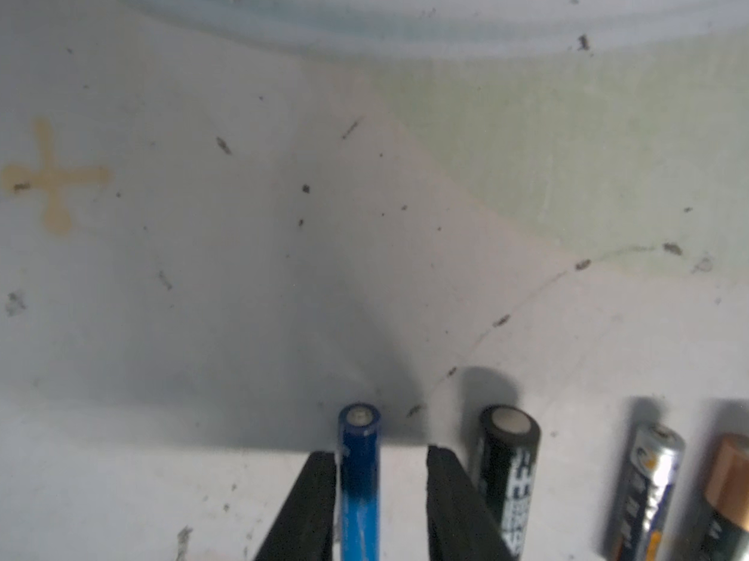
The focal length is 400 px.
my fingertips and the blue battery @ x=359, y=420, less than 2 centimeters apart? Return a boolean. True
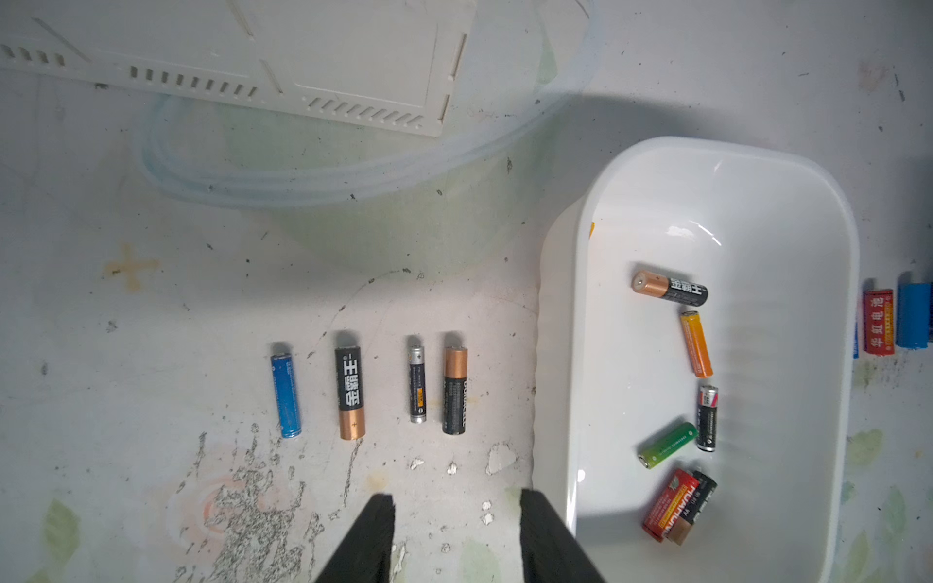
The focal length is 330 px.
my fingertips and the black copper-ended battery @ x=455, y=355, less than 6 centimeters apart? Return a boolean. False
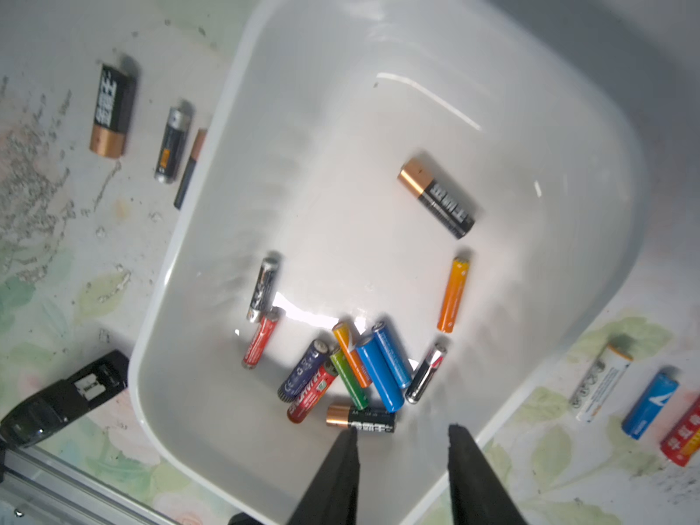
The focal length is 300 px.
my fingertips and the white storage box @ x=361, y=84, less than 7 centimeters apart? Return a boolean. False
